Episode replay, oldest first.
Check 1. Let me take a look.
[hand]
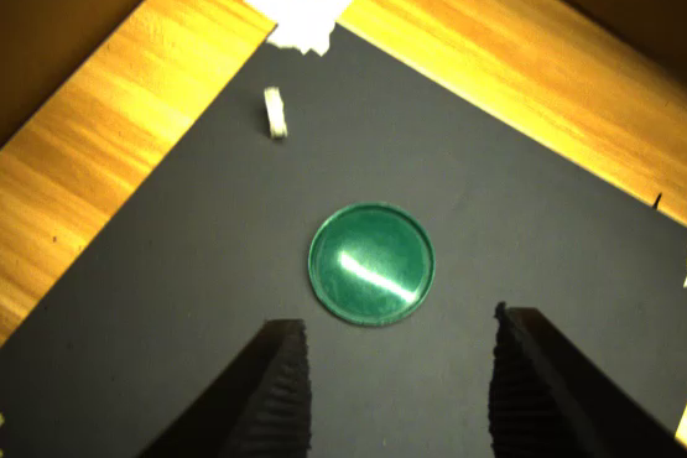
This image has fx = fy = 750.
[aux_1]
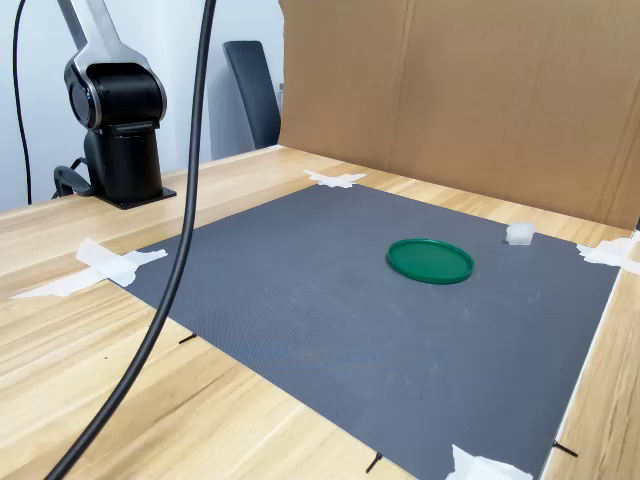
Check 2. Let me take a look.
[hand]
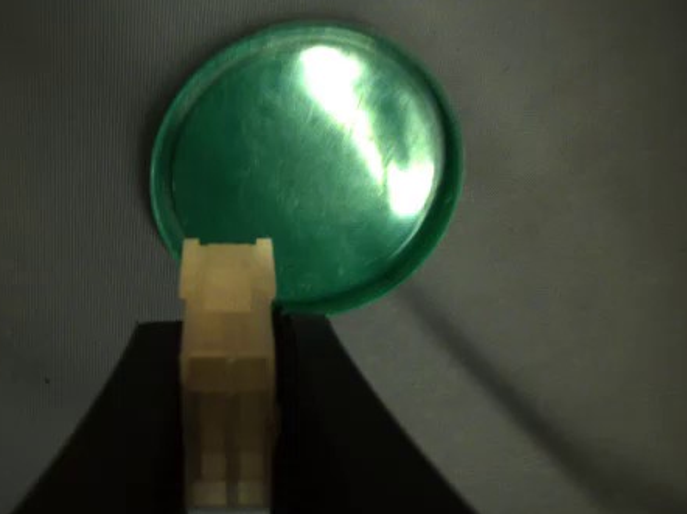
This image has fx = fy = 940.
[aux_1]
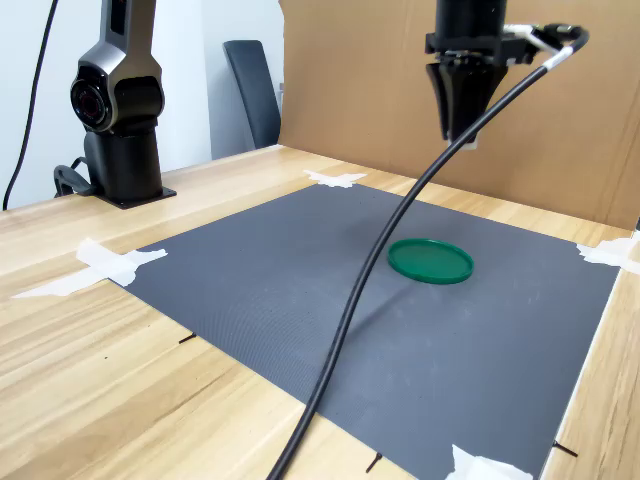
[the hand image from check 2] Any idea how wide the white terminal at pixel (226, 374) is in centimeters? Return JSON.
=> {"result_cm": 1.0}
